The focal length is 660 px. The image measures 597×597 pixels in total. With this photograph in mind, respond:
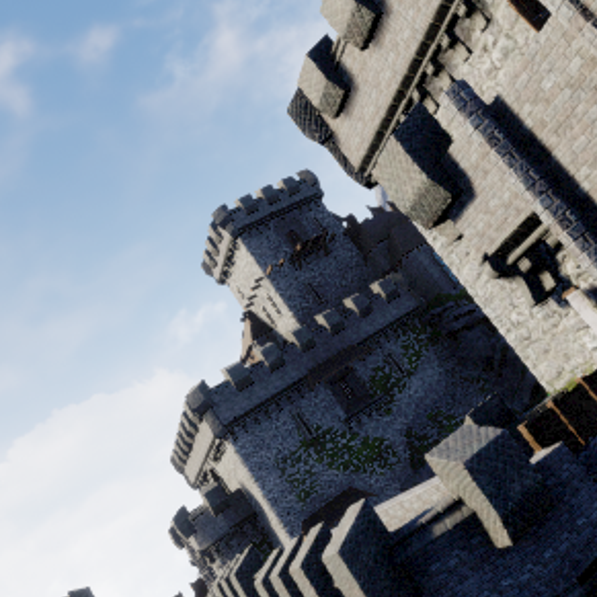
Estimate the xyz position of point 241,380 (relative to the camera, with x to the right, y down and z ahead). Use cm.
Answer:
(-409, 590, 4916)

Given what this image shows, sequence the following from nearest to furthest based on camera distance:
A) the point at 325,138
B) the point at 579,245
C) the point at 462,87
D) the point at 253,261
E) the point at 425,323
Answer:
the point at 579,245 < the point at 462,87 < the point at 325,138 < the point at 425,323 < the point at 253,261

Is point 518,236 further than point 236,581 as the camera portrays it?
No

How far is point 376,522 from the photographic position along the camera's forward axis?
14.8 m

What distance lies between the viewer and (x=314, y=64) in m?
20.1

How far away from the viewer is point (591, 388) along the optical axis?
53.8 feet

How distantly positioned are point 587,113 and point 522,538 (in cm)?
849

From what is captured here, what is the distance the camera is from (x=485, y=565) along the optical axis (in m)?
13.8

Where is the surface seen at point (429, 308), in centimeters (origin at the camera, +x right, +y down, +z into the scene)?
(1137, 73, 5580)

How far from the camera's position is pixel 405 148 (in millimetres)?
13031

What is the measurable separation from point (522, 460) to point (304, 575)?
7.32 metres

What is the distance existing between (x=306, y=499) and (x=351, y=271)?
23.4m

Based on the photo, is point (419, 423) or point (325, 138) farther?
point (419, 423)

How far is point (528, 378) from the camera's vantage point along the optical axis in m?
52.1

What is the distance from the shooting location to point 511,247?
497 inches

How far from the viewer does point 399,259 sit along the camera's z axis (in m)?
58.8

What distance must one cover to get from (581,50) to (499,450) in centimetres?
793

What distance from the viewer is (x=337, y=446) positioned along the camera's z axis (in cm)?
4954

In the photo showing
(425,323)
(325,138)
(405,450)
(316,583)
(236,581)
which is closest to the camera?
(316,583)

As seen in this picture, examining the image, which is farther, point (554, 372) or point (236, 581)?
point (236, 581)

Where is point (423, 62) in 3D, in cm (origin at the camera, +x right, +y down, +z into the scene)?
(340, -637, 1711)

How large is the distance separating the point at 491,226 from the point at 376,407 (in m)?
39.7

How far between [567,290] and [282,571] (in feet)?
42.6
